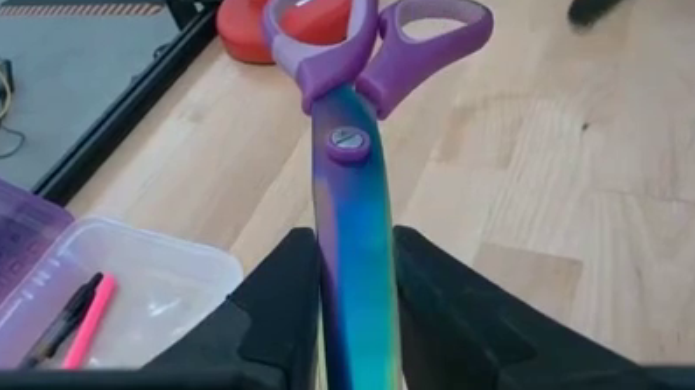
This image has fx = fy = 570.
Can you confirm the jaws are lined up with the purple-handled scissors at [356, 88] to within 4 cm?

yes

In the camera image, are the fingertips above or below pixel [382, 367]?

above

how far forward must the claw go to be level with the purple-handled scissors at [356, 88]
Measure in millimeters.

48 mm

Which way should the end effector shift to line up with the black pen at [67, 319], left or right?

left

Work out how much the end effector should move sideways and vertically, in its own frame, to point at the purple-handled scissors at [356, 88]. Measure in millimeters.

right by 3 mm, then up by 22 mm

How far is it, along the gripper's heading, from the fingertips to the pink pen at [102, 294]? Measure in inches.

7.5 in

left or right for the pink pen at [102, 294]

left

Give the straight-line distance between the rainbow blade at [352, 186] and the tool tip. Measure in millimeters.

13 mm

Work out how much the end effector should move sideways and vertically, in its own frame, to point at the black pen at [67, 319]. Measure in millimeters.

left by 149 mm, then down by 146 mm

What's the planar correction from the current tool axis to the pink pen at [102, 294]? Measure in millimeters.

left by 131 mm, then down by 137 mm

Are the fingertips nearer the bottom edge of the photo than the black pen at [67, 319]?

no

